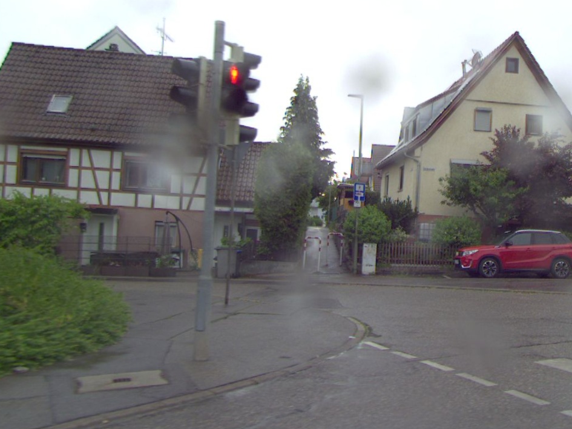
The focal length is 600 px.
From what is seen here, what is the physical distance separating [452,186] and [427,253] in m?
3.38

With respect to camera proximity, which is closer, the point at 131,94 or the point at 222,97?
the point at 222,97

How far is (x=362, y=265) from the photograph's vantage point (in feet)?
69.3

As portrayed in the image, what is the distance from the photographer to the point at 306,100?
30.0m

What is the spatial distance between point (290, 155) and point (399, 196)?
6.62 meters

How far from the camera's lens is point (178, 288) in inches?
539

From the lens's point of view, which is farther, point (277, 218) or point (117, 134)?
point (117, 134)

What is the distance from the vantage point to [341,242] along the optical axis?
2477 cm

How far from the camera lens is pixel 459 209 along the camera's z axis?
25.0 metres

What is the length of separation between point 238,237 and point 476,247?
27.6ft

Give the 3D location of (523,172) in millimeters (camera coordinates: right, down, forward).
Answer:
(8905, -1530, 21459)

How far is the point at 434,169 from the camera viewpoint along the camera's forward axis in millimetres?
25053

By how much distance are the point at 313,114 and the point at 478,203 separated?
35.4 ft

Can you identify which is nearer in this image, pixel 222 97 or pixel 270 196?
pixel 222 97

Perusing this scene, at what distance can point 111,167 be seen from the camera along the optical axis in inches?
984

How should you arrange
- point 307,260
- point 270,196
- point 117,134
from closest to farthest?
point 270,196 < point 307,260 < point 117,134

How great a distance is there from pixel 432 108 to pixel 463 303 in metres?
17.8

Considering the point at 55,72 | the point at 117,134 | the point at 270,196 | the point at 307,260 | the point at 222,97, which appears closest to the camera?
the point at 222,97

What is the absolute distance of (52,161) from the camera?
25.4 m

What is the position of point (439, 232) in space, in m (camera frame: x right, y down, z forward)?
(5.66, 0.63, 21.42)

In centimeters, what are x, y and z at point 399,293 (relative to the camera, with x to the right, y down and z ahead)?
(262, 174, 1346)

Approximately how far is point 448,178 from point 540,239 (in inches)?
193

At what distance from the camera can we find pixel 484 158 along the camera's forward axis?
25.0m
